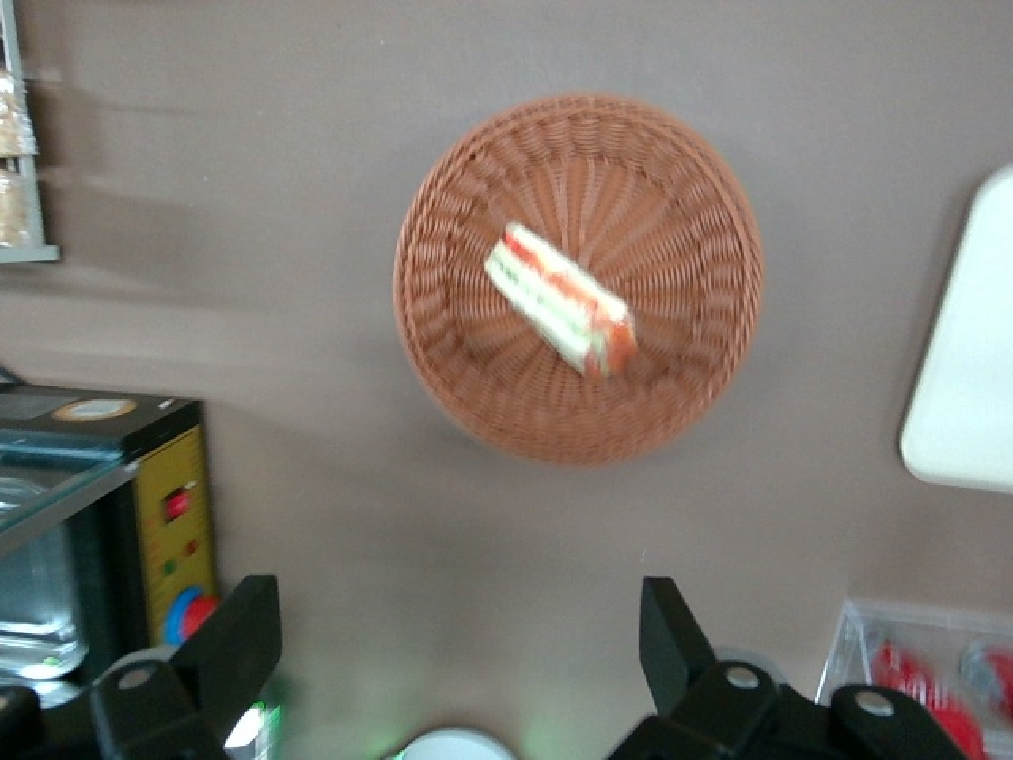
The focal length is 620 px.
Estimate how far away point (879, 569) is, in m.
0.588
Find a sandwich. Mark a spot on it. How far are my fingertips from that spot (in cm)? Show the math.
Where the fingertips would meet: at (465, 585), depth: about 16.3 cm
Sandwich: at (557, 300), depth: about 44.3 cm
Ahead = object depth - fingertip depth = 44.3 - 16.3 = 28.0 cm
Right of the fingertips: about 4.6 cm
Down from the fingertips: about -11.6 cm
Total distance = sqrt(ahead^2 + right^2 + down^2) = sqrt(28.0^2 + 4.6^2 + (-11.6)^2) = 30.7 cm
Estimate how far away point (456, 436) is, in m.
0.588
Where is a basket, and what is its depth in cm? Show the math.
Position in the image: (665, 208)
Opposite edges: (559, 463), (595, 96)
Size in pixels = sqrt((595 - 559)^2 + (463 - 96)^2) = 369 px
Physical size: about 28.8 cm
Depth = focal length * physical size / size in pixels = 620 * 28.8 / 369 = 48.4 cm
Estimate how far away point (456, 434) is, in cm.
58.7
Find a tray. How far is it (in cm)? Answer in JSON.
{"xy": [969, 364], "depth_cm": 52.8}
